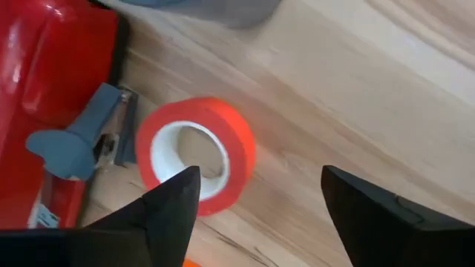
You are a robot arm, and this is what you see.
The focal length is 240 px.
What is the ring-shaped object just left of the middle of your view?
A roll of red tape
Which of the two, the point at (78, 141) or the red tape roll at (197, 154), is closer to the fingers of the gripper? Answer in a sentence.
Considering the point at (78, 141) and the red tape roll at (197, 154), the one nearest the gripper tips turns out to be the red tape roll.
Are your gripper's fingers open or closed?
Open, with a gap between them
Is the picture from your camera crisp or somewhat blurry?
The picture is somewhat blurry, with soft edges and little fine detail.
